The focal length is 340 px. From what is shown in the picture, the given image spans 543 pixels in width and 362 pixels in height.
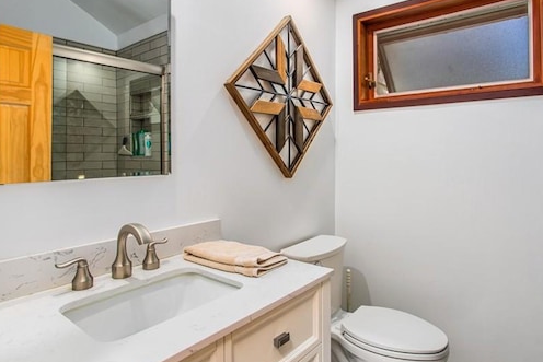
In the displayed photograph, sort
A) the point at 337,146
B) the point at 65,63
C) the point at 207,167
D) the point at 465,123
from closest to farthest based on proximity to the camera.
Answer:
the point at 65,63
the point at 207,167
the point at 465,123
the point at 337,146

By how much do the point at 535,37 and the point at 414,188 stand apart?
95 centimetres

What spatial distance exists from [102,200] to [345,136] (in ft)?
4.93

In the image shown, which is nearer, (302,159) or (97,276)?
(97,276)

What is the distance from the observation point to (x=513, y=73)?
1.66 m

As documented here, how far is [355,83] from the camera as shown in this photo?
212 cm

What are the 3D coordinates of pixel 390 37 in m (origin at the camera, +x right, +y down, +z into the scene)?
(0.76, -0.92, 2.09)

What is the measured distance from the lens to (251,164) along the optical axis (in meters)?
1.66

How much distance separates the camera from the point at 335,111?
2201 mm

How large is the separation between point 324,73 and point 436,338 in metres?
1.56

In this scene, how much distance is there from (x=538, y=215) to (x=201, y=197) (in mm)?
1570

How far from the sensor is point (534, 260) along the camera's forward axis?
5.16 ft

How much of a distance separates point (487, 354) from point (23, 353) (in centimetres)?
196

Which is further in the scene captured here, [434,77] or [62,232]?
[434,77]

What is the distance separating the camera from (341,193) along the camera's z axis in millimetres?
2223

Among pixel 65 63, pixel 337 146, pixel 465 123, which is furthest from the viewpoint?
pixel 337 146

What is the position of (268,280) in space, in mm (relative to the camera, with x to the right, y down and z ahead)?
(-6, 314, 1090)

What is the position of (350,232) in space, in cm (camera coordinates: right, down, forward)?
(52, 33, 218)

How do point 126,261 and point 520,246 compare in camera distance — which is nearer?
point 126,261

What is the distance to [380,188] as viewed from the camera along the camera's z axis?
80.2 inches

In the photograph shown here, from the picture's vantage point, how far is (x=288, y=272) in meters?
1.16

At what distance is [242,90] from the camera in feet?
5.13

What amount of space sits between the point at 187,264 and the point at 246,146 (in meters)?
0.63
